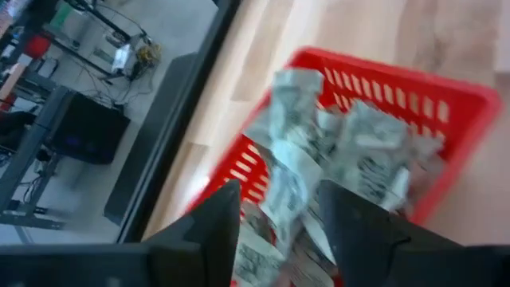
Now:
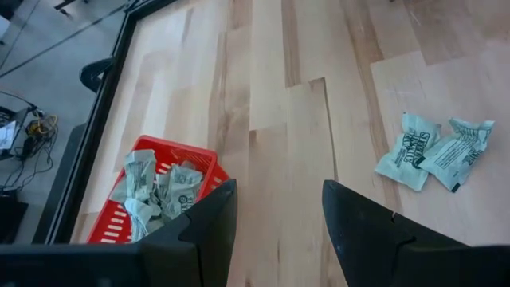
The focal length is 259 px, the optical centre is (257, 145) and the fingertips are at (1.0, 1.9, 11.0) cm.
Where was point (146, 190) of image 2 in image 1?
[302, 134]
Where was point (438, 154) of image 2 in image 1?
out of view
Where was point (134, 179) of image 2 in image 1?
[284, 113]
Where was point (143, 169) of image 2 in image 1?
[298, 100]
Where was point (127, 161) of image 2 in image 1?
[275, 82]
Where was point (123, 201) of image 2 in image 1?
[262, 141]
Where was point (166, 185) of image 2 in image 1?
[337, 133]
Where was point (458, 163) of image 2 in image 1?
out of view
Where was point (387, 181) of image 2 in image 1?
out of view
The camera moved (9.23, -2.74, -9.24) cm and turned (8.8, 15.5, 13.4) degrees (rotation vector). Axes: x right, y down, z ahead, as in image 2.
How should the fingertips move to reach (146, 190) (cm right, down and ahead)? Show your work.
Same point in image 1: (302, 134)
Lens distortion: small
Without the rotation = (302, 134) rotated by (-8.8, -15.5, -13.4) degrees = (233, 172)
Shift in x = 233 - 146 = 87 px
Pixels from centre = 233 - 257 = -24 px
Depth = (focal length * move right - pixels from centre * move ahead) / shift = (259 * 9.23 - (-24) * (-9.24)) / 87 = (2390.57 - 221.76) / 87 = 2168.81 / 87 = 24.9 cm
Right of the camera = (x - centre x) * depth / focal length = (146 - 257) * 24.9 / 259 = -10.7 cm
Down from the camera = (y - centre y) * depth / focal length = (190 - 145) * 24.9 / 259 = 4.3 cm
Offset = (right, down, depth) - fingertips = (-10.7, 4.3, 24.9) - (1.0, 1.9, 11.0) = (-11.7, 2.4, 13.9) cm
Between the fingers? no
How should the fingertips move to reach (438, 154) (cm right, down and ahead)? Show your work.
Same point in image 1: out of view, so can't triangulate
Depth by eye ≈ 18.4 cm
Right of the camera ≈ 13.1 cm
Down from the camera ≈ 0.6 cm
Offset = (right, down, depth) - fingertips = (13.1, 0.6, 18.4) - (1.0, 1.9, 11.0) = (12.1, -1.3, 7.4) cm
Between the fingers? no
